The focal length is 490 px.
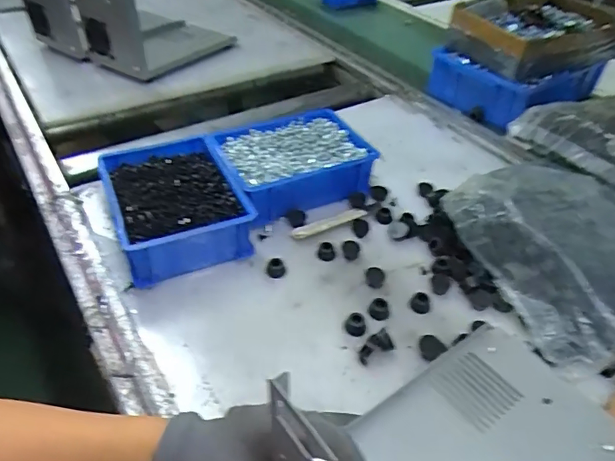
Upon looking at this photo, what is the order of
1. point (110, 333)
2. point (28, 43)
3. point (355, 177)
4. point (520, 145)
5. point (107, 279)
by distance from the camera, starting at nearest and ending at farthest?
point (110, 333)
point (107, 279)
point (355, 177)
point (520, 145)
point (28, 43)

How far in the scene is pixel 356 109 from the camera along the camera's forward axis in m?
0.90

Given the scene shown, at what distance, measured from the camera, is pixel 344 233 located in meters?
0.61

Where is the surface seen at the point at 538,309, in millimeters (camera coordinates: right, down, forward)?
(239, 82, 509)

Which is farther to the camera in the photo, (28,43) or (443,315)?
(28,43)

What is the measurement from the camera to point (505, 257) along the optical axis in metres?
0.55

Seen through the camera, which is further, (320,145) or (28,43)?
(28,43)

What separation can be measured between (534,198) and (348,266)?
0.22 meters

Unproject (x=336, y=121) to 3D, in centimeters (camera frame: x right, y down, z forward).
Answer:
(4.3, -16.1, 72.5)

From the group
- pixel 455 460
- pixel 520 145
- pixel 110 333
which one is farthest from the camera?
pixel 520 145

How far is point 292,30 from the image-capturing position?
1.15 m

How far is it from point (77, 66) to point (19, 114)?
16.5 cm

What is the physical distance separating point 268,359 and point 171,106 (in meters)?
0.60

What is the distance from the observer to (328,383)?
462 millimetres

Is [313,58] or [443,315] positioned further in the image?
[313,58]

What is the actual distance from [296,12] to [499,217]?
825mm

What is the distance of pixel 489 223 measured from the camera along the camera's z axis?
0.55 metres

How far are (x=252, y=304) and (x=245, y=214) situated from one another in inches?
3.96

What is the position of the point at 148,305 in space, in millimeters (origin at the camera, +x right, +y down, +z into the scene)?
(-172, 82, 532)

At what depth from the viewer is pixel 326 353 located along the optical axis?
0.49 m

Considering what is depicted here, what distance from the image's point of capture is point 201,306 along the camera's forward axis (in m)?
0.54

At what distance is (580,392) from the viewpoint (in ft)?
1.49

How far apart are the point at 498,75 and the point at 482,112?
68mm
